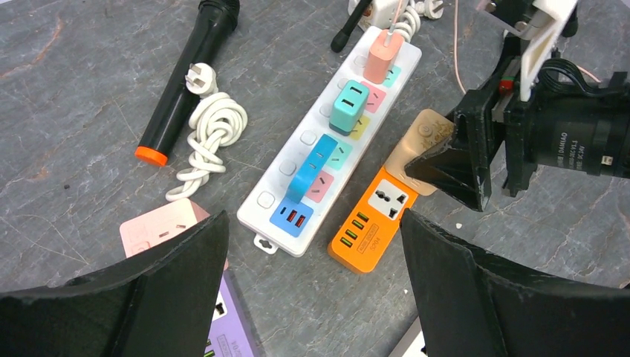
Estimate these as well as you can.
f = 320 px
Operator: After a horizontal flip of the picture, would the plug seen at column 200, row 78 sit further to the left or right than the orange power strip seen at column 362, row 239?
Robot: right
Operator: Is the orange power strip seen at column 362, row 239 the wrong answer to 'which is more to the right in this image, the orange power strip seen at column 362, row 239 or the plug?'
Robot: no
